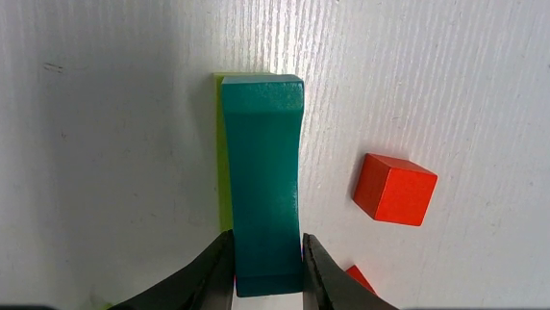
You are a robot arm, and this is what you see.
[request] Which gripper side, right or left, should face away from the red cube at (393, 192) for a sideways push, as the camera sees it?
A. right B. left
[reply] B.
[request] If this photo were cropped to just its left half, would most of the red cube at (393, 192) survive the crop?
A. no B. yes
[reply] A.
